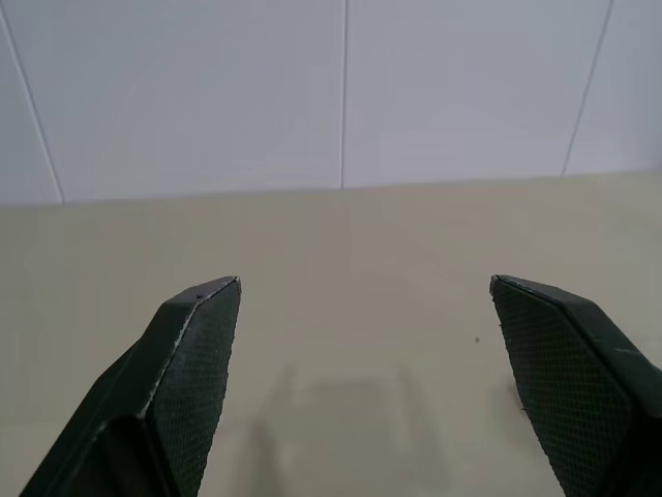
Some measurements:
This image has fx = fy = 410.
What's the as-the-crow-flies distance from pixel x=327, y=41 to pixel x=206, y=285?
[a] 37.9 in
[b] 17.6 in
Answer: b
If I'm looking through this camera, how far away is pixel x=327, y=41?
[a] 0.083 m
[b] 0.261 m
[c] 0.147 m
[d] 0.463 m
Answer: d
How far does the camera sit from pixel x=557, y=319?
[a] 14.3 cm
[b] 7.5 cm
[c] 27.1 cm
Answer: b
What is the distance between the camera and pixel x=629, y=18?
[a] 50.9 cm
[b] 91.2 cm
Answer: a
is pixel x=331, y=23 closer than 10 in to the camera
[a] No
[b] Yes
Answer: a
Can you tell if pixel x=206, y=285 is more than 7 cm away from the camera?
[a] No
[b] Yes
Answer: b
